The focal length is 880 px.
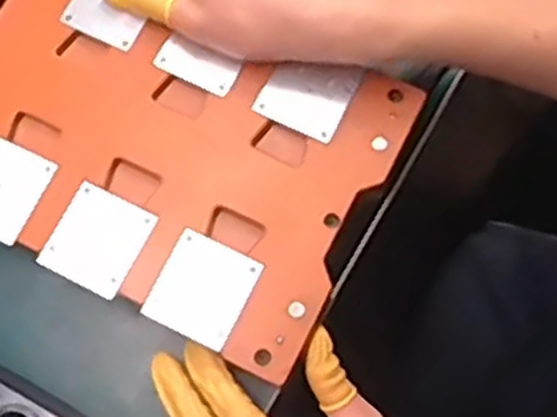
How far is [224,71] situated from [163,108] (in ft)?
0.125

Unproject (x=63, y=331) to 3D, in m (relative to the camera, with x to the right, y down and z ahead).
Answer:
(-0.117, 0.067, 0.480)

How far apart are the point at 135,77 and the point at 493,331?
1.040 ft

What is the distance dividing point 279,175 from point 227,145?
3.2cm

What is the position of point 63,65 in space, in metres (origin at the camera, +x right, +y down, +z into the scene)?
(-0.116, -0.077, 0.474)

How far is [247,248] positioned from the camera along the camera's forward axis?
0.441 metres

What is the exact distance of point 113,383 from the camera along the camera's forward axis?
464mm

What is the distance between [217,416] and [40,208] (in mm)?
139

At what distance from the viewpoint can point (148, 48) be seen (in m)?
0.472

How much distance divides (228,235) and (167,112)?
0.075m

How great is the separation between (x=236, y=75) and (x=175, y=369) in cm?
15.6

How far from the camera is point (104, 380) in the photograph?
46.5cm

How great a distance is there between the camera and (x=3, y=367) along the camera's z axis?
1.524ft

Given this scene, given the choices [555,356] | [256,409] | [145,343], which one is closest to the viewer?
[256,409]

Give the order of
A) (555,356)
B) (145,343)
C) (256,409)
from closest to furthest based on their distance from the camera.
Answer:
(256,409), (145,343), (555,356)

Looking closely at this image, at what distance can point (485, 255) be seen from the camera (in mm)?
632

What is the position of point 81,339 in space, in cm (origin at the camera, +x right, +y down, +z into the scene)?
(-10.6, 7.1, 47.7)

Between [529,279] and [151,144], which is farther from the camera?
[529,279]

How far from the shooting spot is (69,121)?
0.466 m

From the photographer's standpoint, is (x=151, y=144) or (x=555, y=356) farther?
(x=555, y=356)

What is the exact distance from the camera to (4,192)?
454 millimetres

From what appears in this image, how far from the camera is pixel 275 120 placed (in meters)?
0.459

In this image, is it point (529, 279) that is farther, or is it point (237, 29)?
point (529, 279)
